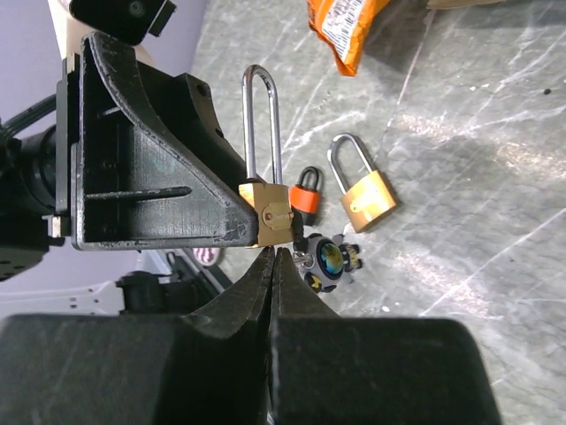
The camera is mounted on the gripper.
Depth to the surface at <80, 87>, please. Around 16.4 centimetres
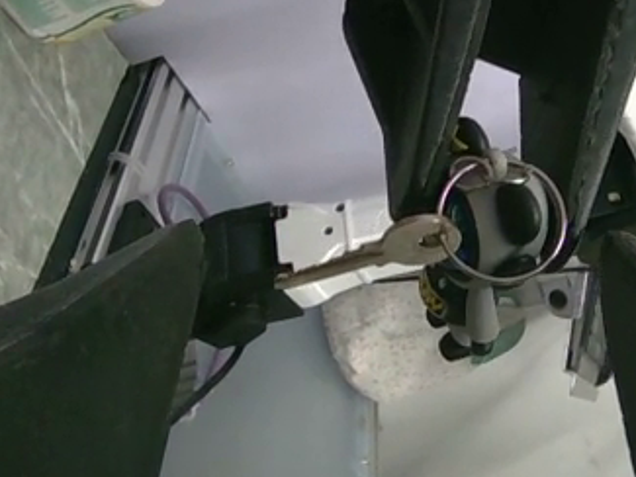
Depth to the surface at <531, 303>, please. Around 98.9 centimetres
